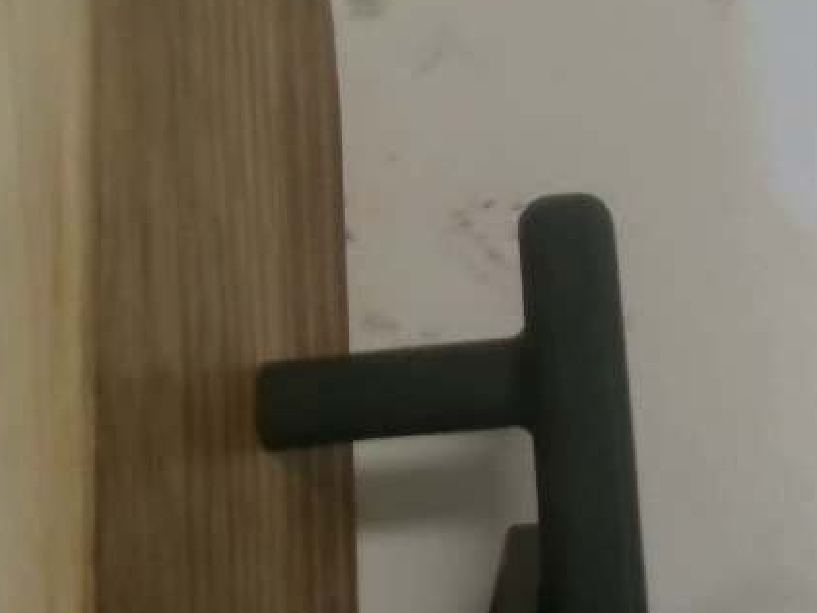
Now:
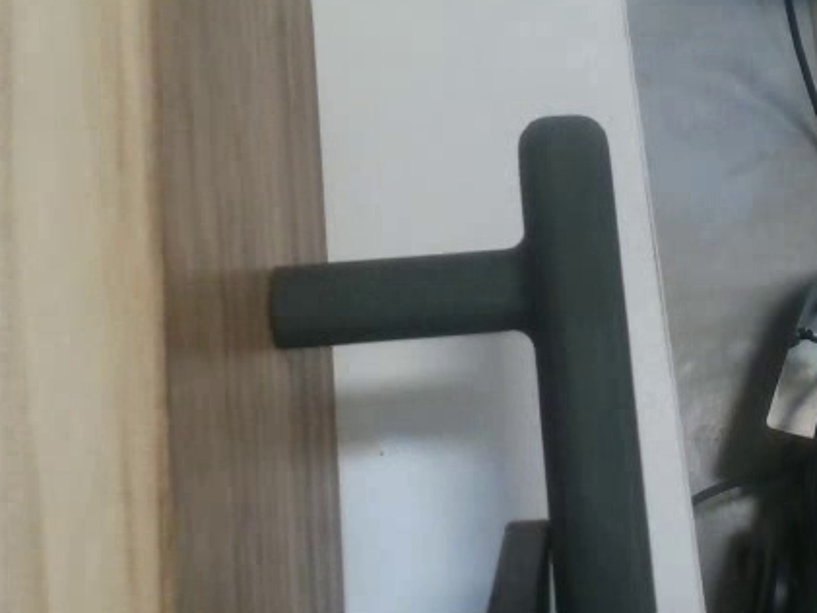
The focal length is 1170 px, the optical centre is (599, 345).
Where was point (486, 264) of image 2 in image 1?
moved
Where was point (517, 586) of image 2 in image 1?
on the gripper
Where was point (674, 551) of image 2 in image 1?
out of view
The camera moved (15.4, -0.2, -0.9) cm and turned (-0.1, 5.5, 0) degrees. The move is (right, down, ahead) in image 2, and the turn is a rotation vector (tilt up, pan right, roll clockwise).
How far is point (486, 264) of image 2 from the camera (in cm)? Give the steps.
Same point in image 1: it moved, so can't triangulate
Estimated depth ≈ 17.1 cm
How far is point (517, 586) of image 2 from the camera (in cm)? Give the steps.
Same point in image 1: it moves with the camera, so can't triangulate
Estimated depth ≈ 15.4 cm
